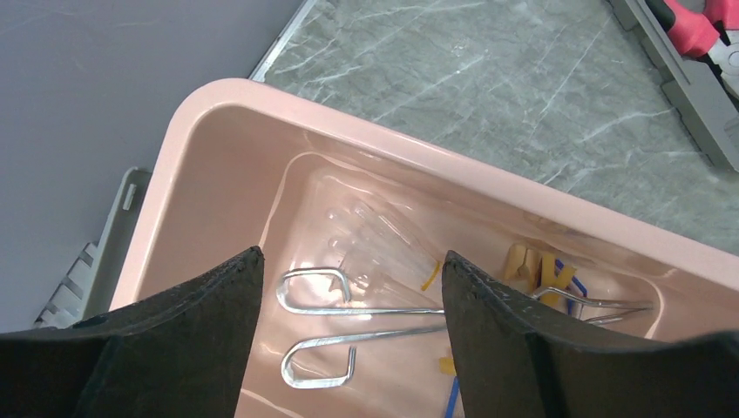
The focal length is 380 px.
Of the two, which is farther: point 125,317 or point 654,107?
point 654,107

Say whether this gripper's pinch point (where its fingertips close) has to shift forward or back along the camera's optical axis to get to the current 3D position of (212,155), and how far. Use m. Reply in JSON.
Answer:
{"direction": "forward", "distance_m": 0.025}

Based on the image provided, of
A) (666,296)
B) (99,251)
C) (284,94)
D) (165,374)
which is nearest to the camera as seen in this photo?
(165,374)

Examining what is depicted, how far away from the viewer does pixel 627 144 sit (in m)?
0.266

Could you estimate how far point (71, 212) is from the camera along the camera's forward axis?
0.918 feet

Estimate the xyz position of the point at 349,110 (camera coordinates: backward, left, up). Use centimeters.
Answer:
(-29.4, 1.5, 7.9)

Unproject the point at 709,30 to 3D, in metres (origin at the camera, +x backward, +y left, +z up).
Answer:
(-0.235, -0.215, 0.114)

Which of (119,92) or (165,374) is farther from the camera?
(119,92)

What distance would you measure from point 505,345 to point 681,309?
19.5 cm

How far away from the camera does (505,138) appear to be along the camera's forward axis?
278 mm

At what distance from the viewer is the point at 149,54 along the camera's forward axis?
245 millimetres

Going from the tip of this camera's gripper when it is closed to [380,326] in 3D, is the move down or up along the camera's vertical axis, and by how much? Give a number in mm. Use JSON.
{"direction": "down", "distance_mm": 72}

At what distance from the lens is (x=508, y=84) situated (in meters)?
0.277

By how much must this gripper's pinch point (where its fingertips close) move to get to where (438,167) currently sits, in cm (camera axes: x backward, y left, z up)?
(0.6, -3.3, 3.4)

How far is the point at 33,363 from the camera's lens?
0.048 metres

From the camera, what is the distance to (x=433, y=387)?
0.951ft

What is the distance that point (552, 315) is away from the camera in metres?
0.085

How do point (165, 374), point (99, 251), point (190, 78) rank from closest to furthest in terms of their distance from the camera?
point (165, 374), point (99, 251), point (190, 78)

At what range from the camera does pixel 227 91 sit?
155mm

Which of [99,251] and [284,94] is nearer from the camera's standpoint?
[284,94]

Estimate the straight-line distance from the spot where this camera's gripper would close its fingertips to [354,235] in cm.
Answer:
14.2

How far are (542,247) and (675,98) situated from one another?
0.132 meters

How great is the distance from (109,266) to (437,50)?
0.253 meters

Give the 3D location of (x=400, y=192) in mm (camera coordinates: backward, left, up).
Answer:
(-279, -24, 14)

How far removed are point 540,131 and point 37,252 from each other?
38.5cm

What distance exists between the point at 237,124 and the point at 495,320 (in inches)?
5.44

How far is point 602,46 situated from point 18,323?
513 millimetres
